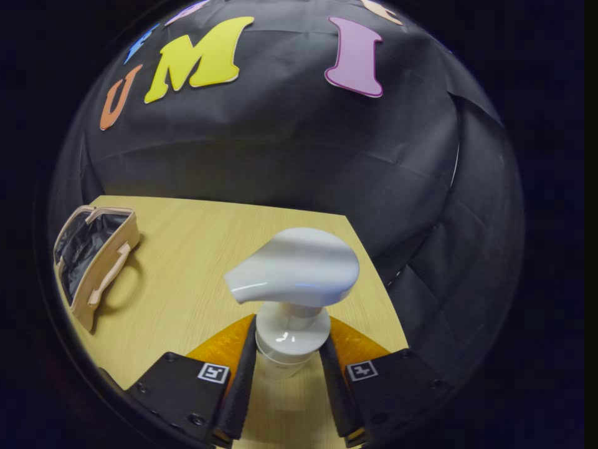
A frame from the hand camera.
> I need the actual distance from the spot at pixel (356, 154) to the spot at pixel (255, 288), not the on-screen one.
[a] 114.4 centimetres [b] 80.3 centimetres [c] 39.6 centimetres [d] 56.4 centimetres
[d]
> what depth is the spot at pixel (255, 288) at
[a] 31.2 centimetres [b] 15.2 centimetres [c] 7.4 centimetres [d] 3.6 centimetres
[c]
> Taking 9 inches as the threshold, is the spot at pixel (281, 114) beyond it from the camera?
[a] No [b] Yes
[b]
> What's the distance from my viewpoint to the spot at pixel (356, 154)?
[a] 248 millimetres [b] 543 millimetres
[b]
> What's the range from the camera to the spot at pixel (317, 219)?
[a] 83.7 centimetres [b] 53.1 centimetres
[b]
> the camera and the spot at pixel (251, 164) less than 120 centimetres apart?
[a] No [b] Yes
[b]
